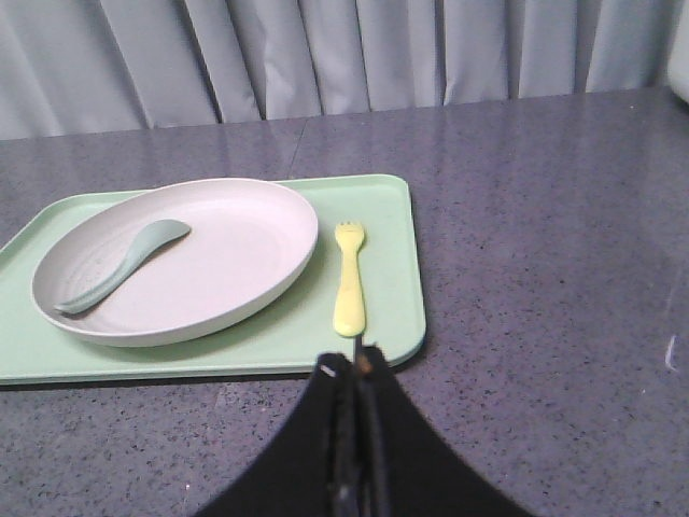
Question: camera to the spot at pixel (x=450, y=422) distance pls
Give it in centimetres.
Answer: The spot at pixel (x=450, y=422) sits about 29.9 cm away.

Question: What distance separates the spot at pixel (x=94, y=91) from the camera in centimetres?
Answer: Close to 77.5 cm.

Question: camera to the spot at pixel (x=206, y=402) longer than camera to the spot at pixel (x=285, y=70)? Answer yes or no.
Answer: no

